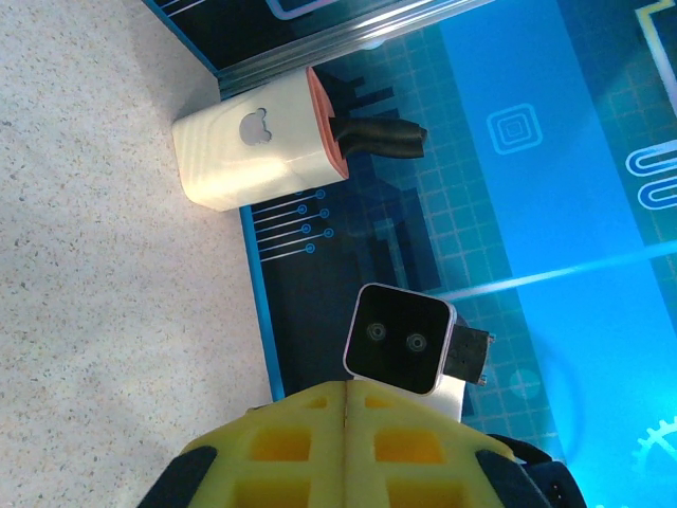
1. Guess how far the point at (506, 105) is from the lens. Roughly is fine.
roughly 69 centimeters
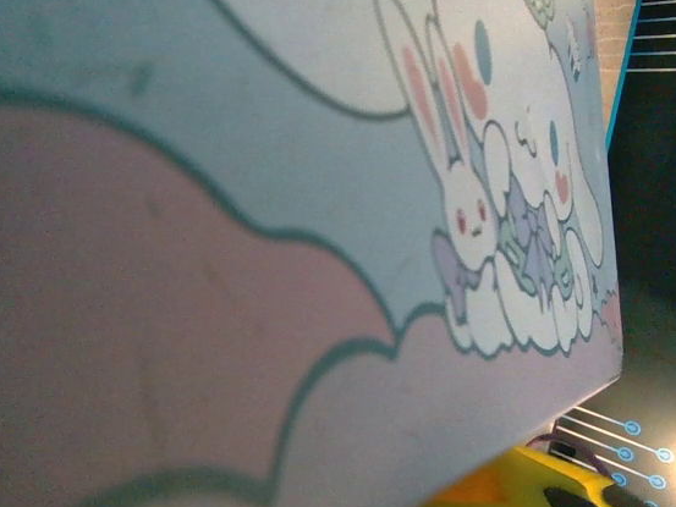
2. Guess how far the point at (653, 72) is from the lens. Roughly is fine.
roughly 55 centimeters
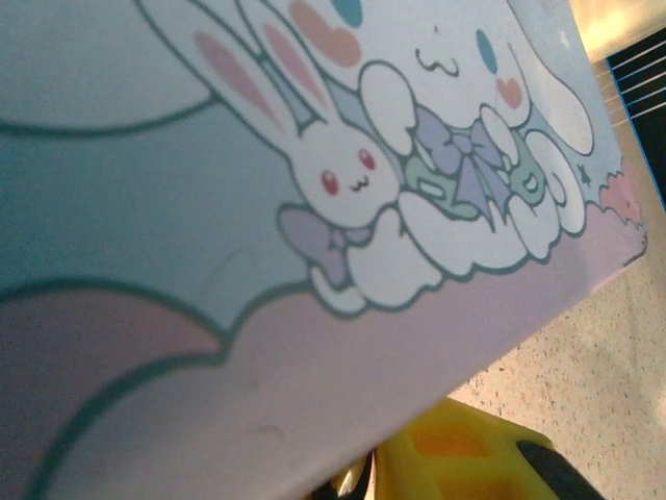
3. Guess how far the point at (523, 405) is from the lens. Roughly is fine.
roughly 18 centimeters
